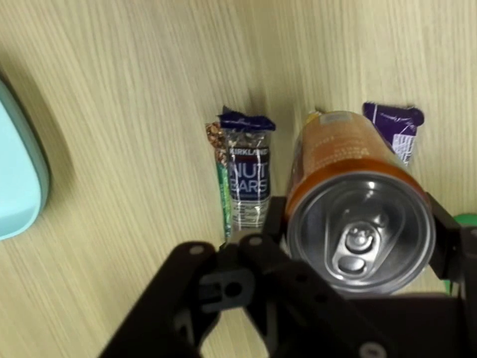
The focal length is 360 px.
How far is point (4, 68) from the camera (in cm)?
32.4
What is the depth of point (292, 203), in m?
0.143
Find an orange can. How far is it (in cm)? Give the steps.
Position in the image: (361, 226)
Edge pixels: (287, 203), (428, 203)
Apparent size = 428 - 287 = 141 px
True size ≈ 5.2 cm
Distance from the camera = focal length · true size / apparent size = 360 · 5.2 / 141 = 13.3 cm
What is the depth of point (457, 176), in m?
0.316
